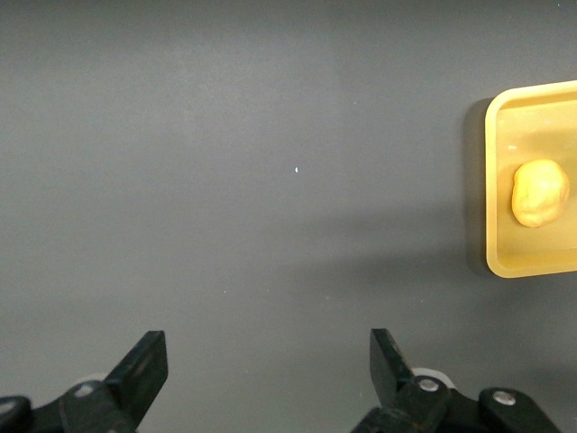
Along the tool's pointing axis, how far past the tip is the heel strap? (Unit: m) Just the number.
Not in frame.
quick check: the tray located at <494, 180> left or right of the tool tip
right
